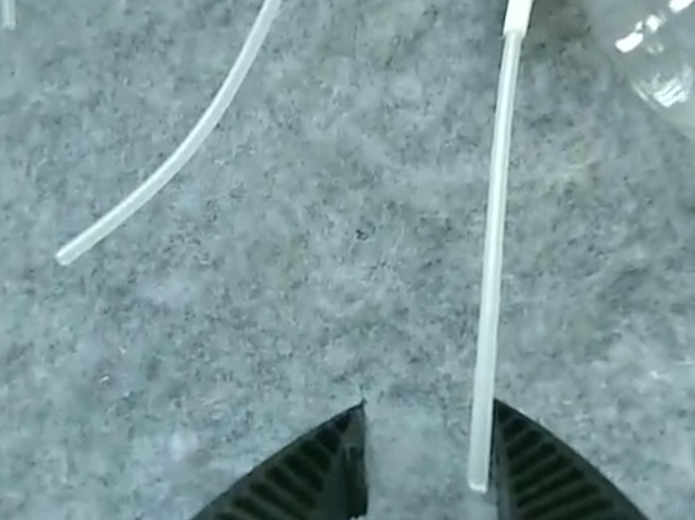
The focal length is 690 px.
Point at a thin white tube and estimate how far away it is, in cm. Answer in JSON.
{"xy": [484, 387], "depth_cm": 13.4}
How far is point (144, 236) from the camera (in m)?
0.16
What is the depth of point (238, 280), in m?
0.15
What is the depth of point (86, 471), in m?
0.16
